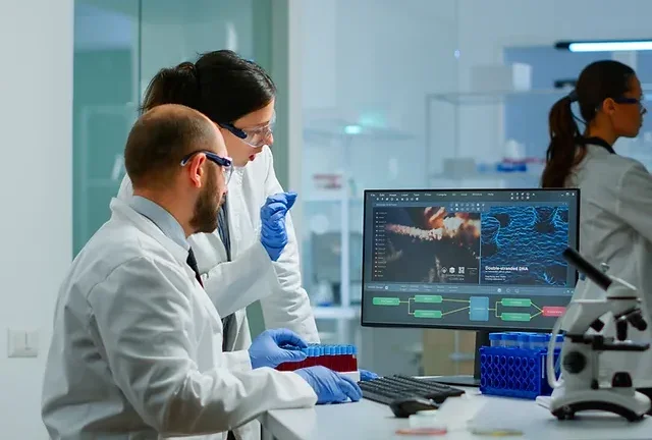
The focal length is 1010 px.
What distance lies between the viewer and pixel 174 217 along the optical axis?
1.97m

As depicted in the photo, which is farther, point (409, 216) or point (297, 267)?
point (297, 267)

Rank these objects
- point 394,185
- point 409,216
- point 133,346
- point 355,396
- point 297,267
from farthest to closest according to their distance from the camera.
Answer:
point 394,185
point 297,267
point 409,216
point 355,396
point 133,346

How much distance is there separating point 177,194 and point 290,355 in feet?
1.68

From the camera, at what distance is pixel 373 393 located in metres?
2.22

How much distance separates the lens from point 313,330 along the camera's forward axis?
2.96 metres

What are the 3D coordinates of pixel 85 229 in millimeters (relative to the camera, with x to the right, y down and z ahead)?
(-830, 33, 3471)

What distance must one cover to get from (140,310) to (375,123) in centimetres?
489

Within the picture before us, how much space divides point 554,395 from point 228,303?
98cm

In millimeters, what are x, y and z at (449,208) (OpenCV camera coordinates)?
(308, -29, 2508)

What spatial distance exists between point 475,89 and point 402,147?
63cm

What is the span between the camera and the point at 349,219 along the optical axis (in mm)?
6430

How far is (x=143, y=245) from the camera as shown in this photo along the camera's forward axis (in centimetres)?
185

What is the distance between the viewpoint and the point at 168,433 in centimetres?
182

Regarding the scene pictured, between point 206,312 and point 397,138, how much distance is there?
4.60 meters

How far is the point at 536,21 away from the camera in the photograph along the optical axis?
8023mm

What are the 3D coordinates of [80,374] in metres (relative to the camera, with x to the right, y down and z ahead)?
(-0.45, 0.28, 1.85)

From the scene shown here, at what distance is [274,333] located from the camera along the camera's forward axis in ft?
7.63

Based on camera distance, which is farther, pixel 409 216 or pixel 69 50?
pixel 69 50

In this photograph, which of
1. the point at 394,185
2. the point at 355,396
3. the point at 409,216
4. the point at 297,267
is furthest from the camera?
the point at 394,185

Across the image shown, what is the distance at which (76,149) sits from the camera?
3410 mm

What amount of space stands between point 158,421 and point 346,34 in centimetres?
510

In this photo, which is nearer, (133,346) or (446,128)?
(133,346)
